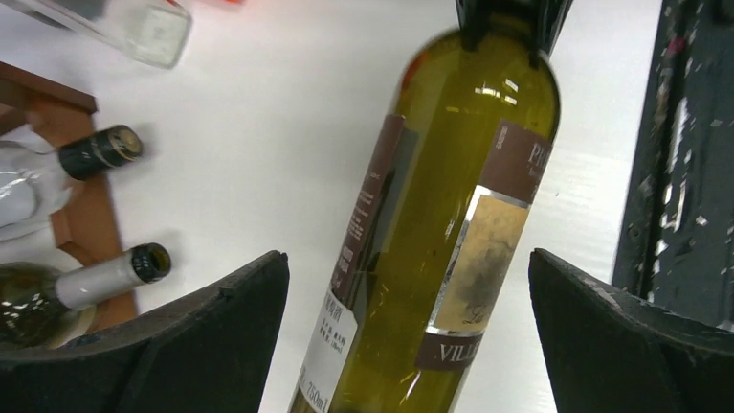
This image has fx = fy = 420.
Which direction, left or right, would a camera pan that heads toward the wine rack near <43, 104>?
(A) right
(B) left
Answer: B
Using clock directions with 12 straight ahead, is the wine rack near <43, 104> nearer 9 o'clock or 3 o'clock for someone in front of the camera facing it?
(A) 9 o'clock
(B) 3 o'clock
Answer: B
